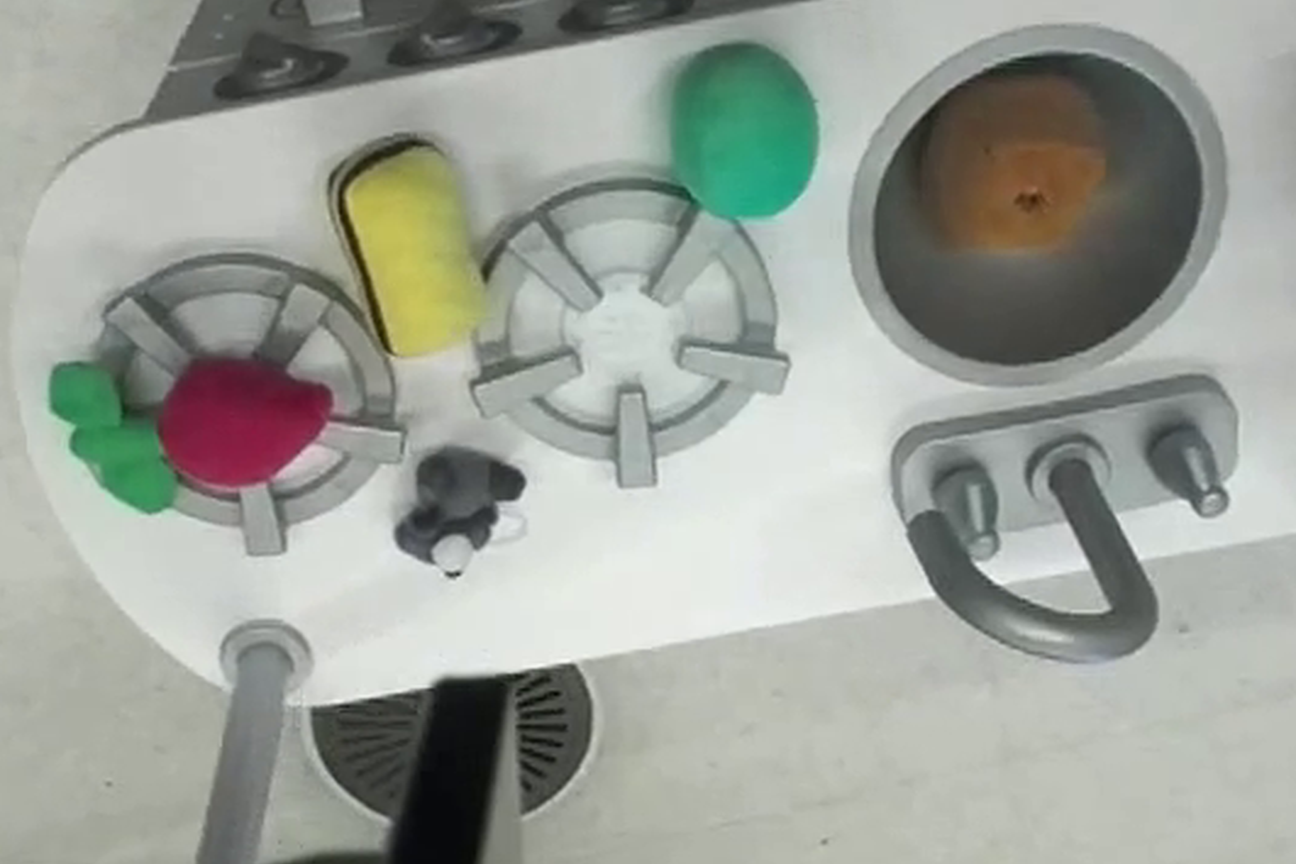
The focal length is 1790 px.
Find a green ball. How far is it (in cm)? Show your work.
Pixel: (745, 128)
Edges: (744, 42), (744, 220)
Span in pixels = 220 - 42 = 178 px
Actual span ~ 7.0 cm
Depth = focal length * actual span / span in pixels = 1790 * 7.0 / 178 = 70.4 cm
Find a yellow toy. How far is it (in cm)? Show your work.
Pixel: (413, 252)
Edges: (386, 151), (438, 354)
Span in pixels = sqrt((438 - 386)**2 + (354 - 151)**2) = 210 px
Actual span ~ 8.6 cm
Depth = focal length * actual span / span in pixels = 1790 * 8.6 / 210 = 73.3 cm
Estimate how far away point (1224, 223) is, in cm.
79.6
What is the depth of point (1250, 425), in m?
0.855
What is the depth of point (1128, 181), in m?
0.802
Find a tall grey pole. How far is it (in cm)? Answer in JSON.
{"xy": [245, 774], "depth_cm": 81.2}
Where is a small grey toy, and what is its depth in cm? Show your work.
Pixel: (455, 508)
Edges: (428, 562), (483, 453)
Span in pixels = sqrt((483 - 428)**2 + (562 - 453)**2) = 122 px
Actual span ~ 5.6 cm
Depth = focal length * actual span / span in pixels = 1790 * 5.6 / 122 = 82.2 cm
